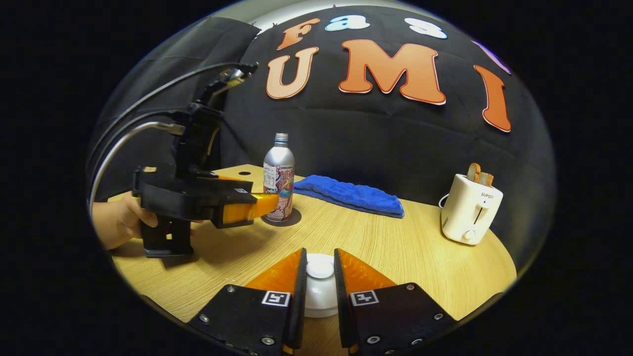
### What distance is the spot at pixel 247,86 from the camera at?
70.5cm.

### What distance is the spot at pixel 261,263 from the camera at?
20.7cm.

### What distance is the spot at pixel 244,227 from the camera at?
29.3cm.

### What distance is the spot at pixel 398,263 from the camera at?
22.3cm.

